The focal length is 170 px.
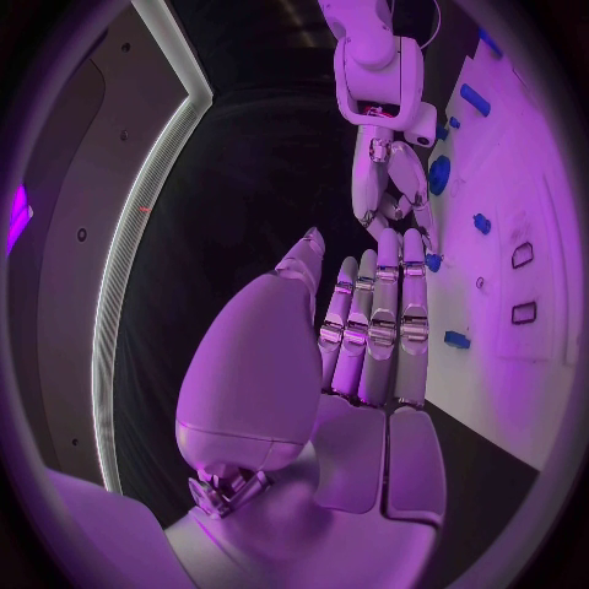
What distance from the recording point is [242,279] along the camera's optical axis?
660 millimetres

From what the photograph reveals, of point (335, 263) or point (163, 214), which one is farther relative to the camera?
point (163, 214)

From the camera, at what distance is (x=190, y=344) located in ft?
2.234

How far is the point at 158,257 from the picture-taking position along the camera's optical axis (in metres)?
0.807

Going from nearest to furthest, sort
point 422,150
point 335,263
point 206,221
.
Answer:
1. point 422,150
2. point 335,263
3. point 206,221

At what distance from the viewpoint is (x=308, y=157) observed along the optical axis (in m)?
0.667

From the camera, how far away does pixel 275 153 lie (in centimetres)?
70.8

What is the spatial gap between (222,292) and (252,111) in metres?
0.961

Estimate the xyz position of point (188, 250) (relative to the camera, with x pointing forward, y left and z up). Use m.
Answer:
(0.752, 0.572, 0.184)

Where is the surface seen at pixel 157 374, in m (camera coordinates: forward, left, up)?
(0.699, 0.789, -0.361)

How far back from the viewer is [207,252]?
0.719 metres

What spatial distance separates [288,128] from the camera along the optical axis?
71.8 centimetres

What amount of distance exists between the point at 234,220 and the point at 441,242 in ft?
2.458

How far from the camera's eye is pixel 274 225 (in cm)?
65.8

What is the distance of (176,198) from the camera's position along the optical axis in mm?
846

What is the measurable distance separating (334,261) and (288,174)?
1.263 ft

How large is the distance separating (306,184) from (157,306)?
949 mm

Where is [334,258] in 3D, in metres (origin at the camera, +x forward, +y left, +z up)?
(0.593, -0.132, 0.106)

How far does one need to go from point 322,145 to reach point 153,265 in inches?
43.53

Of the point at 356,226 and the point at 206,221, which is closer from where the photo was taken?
the point at 356,226

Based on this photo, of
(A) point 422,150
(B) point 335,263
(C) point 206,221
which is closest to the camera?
(A) point 422,150

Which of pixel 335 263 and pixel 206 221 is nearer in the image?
pixel 335 263

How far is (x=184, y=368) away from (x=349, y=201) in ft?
3.128
